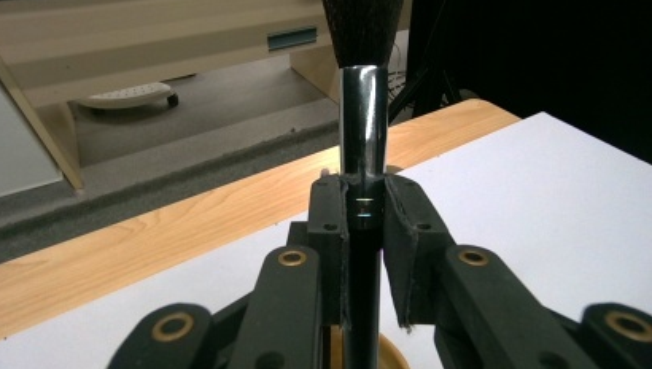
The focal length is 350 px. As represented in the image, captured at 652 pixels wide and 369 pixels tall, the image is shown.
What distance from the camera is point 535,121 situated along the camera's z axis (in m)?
0.448

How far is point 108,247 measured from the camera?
313 mm

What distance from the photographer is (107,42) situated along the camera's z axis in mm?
1043

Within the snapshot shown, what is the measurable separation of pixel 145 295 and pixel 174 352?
23.9cm

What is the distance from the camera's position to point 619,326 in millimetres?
54

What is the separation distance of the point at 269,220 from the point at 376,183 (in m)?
0.262

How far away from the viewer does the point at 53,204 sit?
119.0cm

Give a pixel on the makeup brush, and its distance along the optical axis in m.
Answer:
(363, 113), 0.083 m

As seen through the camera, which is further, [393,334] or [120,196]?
[120,196]

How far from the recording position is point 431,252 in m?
0.073

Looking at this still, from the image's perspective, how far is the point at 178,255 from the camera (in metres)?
0.308

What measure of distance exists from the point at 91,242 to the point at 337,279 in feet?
1.077

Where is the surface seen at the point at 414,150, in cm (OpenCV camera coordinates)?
(11.0, -4.3, 43.0)

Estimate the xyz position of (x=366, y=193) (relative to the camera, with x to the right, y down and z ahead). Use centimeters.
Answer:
(1.0, 0.2, 8.9)

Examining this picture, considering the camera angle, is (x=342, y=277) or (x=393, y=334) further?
(x=393, y=334)

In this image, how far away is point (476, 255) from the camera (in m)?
0.070

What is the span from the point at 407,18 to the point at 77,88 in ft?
4.263

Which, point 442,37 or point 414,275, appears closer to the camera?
point 414,275
